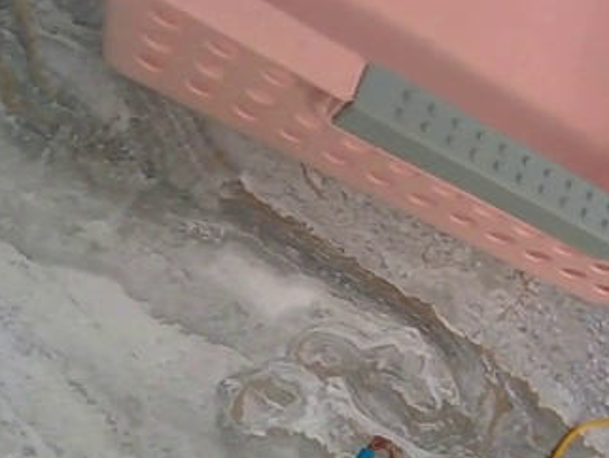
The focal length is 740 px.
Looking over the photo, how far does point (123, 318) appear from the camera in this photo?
0.708 feet

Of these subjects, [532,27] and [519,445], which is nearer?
[519,445]

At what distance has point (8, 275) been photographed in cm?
20.8

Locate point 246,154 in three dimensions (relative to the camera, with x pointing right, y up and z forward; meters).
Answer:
(-0.018, 0.023, 0.238)

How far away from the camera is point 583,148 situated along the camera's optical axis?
277mm

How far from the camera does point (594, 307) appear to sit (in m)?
0.271

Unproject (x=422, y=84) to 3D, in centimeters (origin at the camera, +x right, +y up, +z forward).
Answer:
(4.0, 4.9, 26.0)

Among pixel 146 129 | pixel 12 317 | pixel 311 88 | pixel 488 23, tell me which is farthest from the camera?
pixel 488 23

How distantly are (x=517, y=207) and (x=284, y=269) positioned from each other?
0.273 feet

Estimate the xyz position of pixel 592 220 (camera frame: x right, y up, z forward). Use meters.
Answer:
(0.068, 0.002, 0.175)

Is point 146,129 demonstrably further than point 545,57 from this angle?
No

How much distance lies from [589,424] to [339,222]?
0.119m

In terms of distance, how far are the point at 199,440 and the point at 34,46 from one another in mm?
125

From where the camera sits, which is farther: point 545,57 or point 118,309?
point 545,57

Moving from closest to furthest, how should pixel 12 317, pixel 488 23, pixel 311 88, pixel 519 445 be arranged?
pixel 311 88 < pixel 12 317 < pixel 519 445 < pixel 488 23

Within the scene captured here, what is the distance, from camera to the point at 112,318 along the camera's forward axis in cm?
21.5

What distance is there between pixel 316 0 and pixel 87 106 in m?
0.083

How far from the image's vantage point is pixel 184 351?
0.220 meters

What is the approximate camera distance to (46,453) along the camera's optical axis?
7.93 inches

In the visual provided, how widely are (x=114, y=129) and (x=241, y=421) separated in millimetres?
95

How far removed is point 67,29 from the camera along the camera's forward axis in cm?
22.7

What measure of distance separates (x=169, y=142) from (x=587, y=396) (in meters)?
0.171

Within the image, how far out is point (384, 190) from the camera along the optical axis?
0.236 meters
